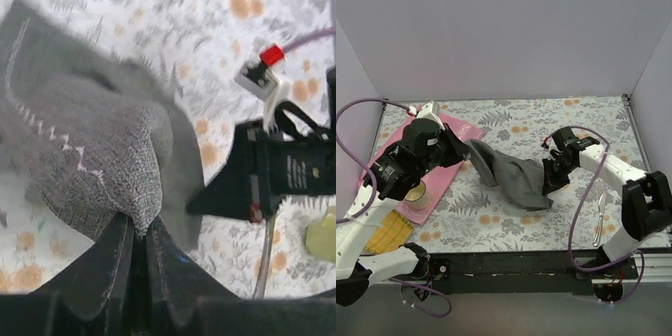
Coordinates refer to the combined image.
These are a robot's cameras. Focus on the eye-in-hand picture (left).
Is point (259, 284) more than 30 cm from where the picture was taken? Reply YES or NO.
YES

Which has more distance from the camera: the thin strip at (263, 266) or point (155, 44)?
Comparing how far point (155, 44) and the thin strip at (263, 266) are from the camera, the farther is the thin strip at (263, 266).

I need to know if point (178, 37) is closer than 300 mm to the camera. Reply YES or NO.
NO

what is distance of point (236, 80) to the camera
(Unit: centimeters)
The distance between the lens and point (236, 80) is 40.6 cm.

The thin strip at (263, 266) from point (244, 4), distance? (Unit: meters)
The vector from the thin strip at (263, 266) to point (244, 4) has a length of 0.404 m.

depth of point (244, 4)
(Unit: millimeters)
From the lens, point (244, 4) is about 664 mm away.

